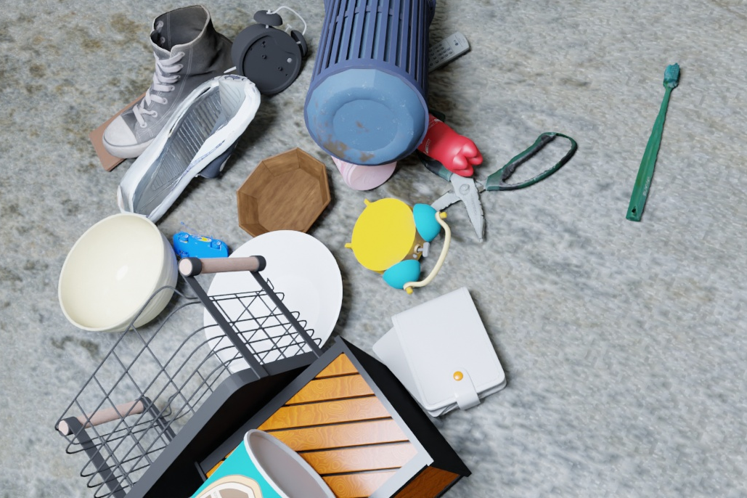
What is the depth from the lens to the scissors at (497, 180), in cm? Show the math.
Edges: (426, 167), (577, 145)
Real size across the line of sight ≈ 17.7 cm
Size in pixels = sqrt((577 - 426)^2 + (167 - 145)^2) = 153 px
Focal length ≈ 670 px
Depth = focal length * real size / size in pixels = 670 * 17.7 / 153 = 77.5 cm
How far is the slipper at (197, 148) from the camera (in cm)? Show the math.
Edges: (119, 211), (250, 80)
Real size across the line of sight ≈ 24.7 cm
Size in pixels = sqrt((250 - 119)^2 + (211 - 80)^2) = 185 px
Depth = focal length * real size / size in pixels = 670 * 24.7 / 185 = 89.5 cm
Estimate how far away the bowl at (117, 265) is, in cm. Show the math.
Edges: (58, 279), (177, 278)
Real size across the line of sight ≈ 14.8 cm
Size in pixels = sqrt((177 - 58)^2 + (279 - 278)^2) = 119 px
Depth = focal length * real size / size in pixels = 670 * 14.8 / 119 = 83.3 cm
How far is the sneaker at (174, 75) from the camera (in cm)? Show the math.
Edges: (105, 148), (221, 33)
Real size across the line of sight ≈ 22.3 cm
Size in pixels = sqrt((221 - 105)^2 + (148 - 33)^2) = 163 px
Depth = focal length * real size / size in pixels = 670 * 22.3 / 163 = 91.7 cm
